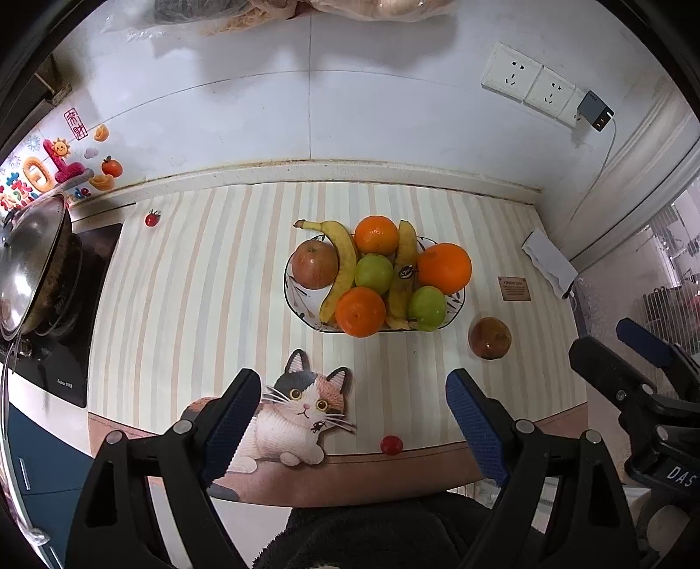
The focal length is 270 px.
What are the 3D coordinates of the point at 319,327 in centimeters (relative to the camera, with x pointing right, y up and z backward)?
(-4.5, -4.0, -35.9)

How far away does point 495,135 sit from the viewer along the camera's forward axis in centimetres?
38.6

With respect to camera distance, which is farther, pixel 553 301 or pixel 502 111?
pixel 553 301

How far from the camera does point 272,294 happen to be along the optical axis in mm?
400

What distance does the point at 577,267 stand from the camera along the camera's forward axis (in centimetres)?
53.5

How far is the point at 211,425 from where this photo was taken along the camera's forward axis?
73 millimetres

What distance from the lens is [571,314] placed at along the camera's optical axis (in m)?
0.442

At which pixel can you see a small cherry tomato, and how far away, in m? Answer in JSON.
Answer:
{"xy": [391, 445], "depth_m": 0.314}

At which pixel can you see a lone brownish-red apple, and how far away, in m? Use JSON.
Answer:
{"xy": [489, 338], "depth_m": 0.352}

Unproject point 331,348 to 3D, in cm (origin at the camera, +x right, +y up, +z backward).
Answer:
(-3.0, -7.3, -37.8)

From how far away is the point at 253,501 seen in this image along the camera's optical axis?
28.0 centimetres

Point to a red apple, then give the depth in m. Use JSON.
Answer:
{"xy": [313, 263], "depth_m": 0.347}

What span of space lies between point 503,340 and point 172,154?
2.179ft

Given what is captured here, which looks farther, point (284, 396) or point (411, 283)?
point (411, 283)

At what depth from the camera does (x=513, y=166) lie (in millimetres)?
453

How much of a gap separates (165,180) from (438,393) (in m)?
0.651

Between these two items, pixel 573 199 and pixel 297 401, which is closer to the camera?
pixel 297 401

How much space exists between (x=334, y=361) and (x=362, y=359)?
0.039 m

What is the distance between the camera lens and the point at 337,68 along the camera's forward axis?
0.926 feet

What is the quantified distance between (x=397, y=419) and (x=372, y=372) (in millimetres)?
78
